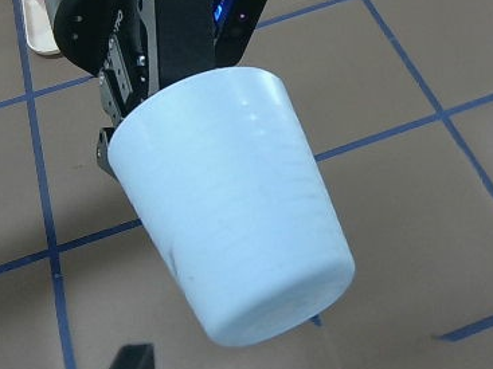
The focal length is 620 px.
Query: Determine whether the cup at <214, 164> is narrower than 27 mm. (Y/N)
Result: N
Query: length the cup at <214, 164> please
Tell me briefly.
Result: At its longest, the cup at <214, 164> measures roughly 98 mm.
